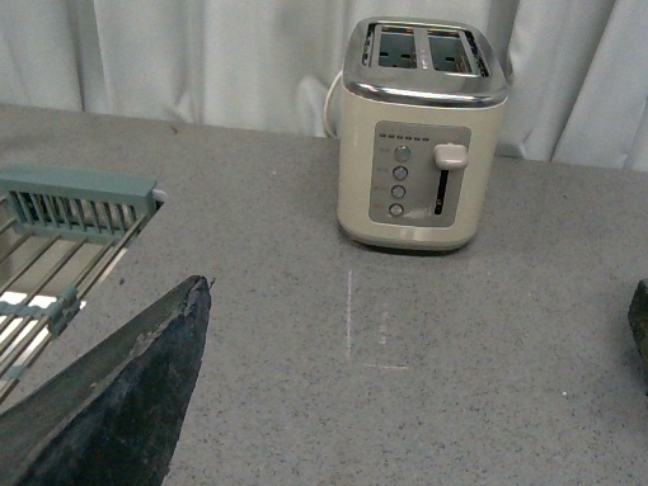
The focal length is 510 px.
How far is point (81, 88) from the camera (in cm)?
76.7
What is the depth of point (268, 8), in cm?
64.4
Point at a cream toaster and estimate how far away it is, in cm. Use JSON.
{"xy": [423, 95], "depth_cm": 42.8}
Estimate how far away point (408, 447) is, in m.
0.354
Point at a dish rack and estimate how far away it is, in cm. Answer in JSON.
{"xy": [59, 225], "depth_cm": 63.3}
